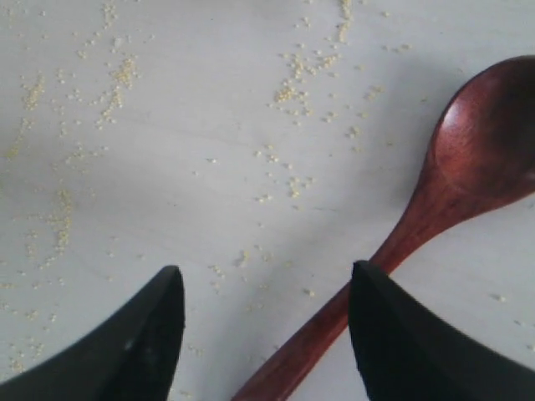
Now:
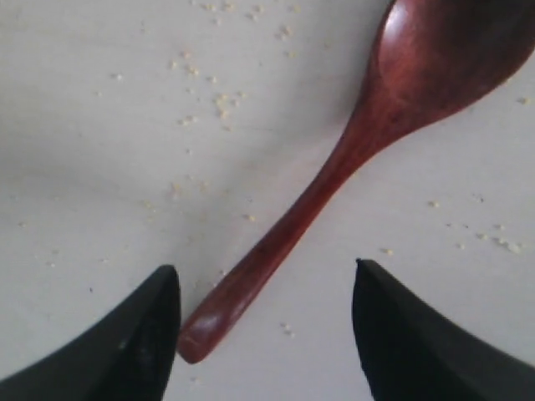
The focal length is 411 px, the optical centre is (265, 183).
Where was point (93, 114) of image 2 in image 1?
[187, 188]
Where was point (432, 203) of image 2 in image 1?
[496, 296]
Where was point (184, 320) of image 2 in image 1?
[232, 397]
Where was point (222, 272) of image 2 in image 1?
[277, 346]
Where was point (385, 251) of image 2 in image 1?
hidden
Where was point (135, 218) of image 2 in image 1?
[204, 282]
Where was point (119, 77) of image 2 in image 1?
[214, 161]
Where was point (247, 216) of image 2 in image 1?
[307, 291]
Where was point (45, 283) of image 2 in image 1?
hidden
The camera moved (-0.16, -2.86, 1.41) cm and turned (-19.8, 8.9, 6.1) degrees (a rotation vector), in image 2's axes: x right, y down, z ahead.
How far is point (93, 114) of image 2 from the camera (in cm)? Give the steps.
Same point in image 1: (187, 188)
Lens distortion: small
With the camera's turn undone = (187, 188) rotated by (19.8, -8.9, -6.1) degrees = (104, 51)
Shift in y = 51 − 114 = -63 px
Pixels from centre = 51 − 183 = -132 px
Depth = (focal length × move down − pixels from centre × move ahead) ÷ shift = (411 × (-2.86) − (-132) × 1.41) ÷ (-63) = (-1175.46 − (-186.12)) ÷ (-63) = -989.34 ÷ (-63) = 15.7 cm
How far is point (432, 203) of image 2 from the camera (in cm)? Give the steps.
Same point in image 1: (496, 296)
Lens distortion: small
With the camera's turn undone = (496, 296) rotated by (19.8, -8.9, -6.1) degrees = (416, 129)
Shift in y = 129 − 203 = -74 px
Pixels from centre = 129 − 183 = -54 px
Depth = (focal length × move down − pixels from centre × move ahead) ÷ shift = (411 × (-2.86) − (-54) × 1.41) ÷ (-74) = (-1175.46 − (-76.14)) ÷ (-74) = -1099.32 ÷ (-74) = 14.9 cm
